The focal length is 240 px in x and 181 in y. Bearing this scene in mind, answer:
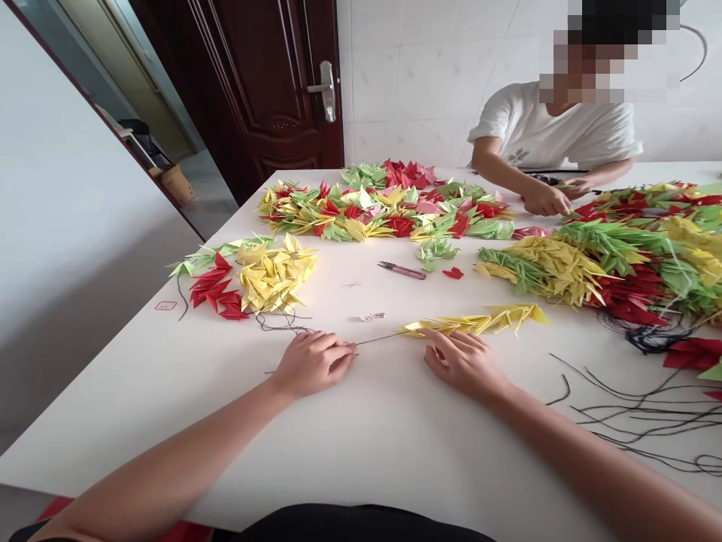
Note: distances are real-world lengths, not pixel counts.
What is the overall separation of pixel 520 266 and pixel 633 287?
0.509 feet

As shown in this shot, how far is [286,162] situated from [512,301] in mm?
1878

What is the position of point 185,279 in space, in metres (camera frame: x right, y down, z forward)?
(-0.396, 0.025, 0.500)

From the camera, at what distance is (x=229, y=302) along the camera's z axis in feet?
1.40

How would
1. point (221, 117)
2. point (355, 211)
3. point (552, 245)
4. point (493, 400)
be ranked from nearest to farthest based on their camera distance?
point (493, 400) → point (552, 245) → point (355, 211) → point (221, 117)

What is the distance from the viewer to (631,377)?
1.199 feet

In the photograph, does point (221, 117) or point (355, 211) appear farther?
point (221, 117)

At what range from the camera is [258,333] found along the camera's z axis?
39.5 centimetres

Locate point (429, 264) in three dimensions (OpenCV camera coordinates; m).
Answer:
(0.140, -0.018, 0.509)

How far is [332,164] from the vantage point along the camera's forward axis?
5.764 feet

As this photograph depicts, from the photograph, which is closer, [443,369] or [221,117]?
[443,369]

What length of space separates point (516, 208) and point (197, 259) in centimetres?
84.6

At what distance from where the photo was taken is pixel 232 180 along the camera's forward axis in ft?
6.03

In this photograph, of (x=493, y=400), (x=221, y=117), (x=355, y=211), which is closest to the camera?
(x=493, y=400)

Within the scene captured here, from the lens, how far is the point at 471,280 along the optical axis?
49.0 cm

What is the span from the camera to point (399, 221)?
603 mm

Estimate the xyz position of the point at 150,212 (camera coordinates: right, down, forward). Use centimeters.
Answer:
(-96.0, -35.1, 99.9)

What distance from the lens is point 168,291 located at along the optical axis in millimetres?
479

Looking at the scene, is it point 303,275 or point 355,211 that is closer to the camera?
point 303,275

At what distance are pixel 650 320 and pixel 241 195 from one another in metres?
2.39

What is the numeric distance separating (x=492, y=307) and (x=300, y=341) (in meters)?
0.34

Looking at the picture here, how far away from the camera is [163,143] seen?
315.7 centimetres

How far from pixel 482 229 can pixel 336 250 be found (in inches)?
14.67
